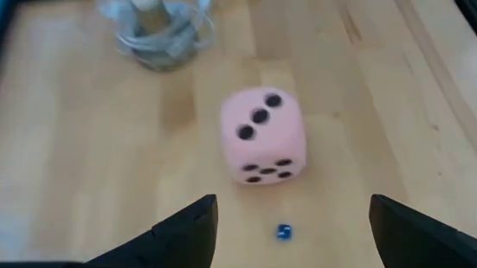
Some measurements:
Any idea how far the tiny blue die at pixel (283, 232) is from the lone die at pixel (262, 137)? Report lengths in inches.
~4.3 in.
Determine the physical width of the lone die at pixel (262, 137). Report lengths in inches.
~3.2 in.
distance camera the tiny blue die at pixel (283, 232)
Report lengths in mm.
~301 mm.
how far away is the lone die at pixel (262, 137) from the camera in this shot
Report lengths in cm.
~26.8 cm.
